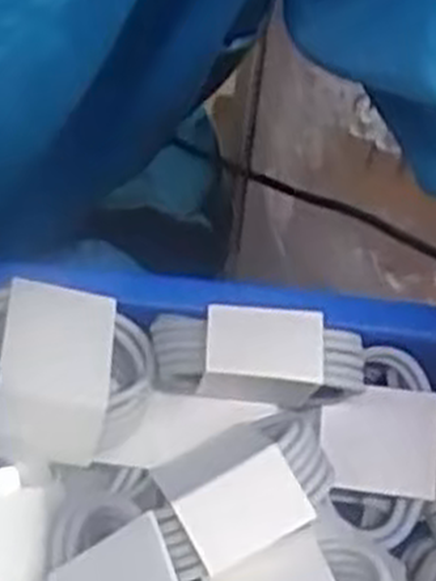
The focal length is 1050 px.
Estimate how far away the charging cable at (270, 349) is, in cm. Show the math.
Endpoints: (152, 347), (363, 362)
Physical size ≈ 6.7 cm
Size in the image = √((363 - 152)² + (362 - 347)²) = 212 px
Depth = focal length × physical size / size in the image = 1050 × 6.7 / 212 = 33.2 cm
